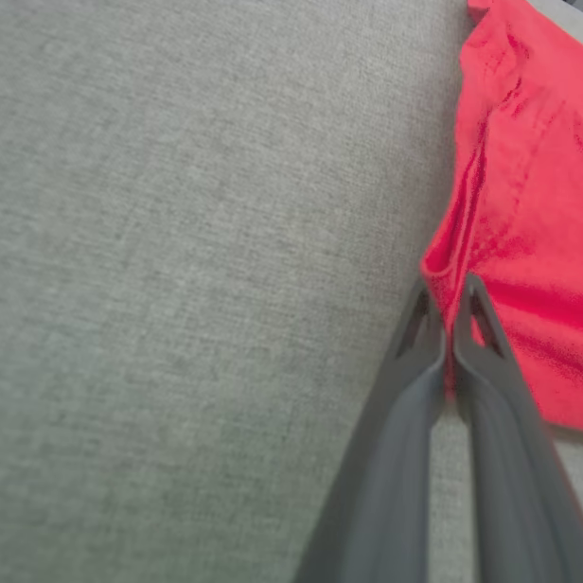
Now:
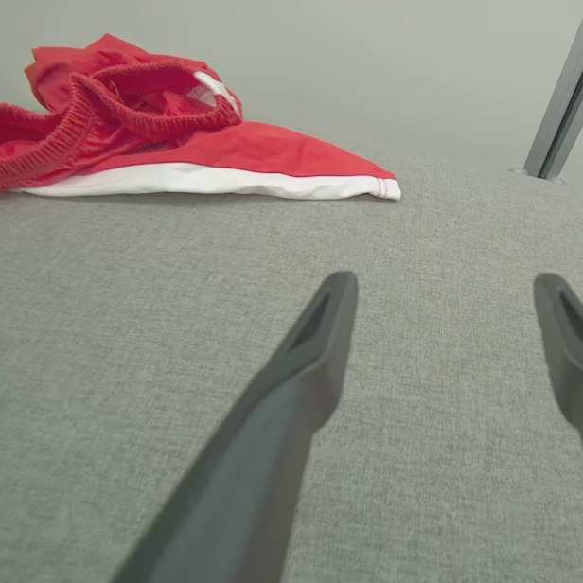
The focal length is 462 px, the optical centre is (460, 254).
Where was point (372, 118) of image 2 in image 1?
out of view
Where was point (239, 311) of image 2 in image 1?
[95, 118]
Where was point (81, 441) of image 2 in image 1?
out of view
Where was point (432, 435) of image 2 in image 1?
hidden
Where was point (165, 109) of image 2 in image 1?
out of view
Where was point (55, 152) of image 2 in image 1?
out of view
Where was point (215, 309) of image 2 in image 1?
[49, 107]
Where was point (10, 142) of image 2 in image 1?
out of view
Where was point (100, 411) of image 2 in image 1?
out of view
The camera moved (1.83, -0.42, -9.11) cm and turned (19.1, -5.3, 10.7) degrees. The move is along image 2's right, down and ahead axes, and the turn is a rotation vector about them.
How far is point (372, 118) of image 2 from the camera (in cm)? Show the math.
In image 1: out of view, so can't triangulate
Depth by eye: about 71.3 cm
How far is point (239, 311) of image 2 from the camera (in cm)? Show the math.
In image 1: (95, 118)
Lens distortion: too large to triangulate
Depth by eye: about 22.9 cm
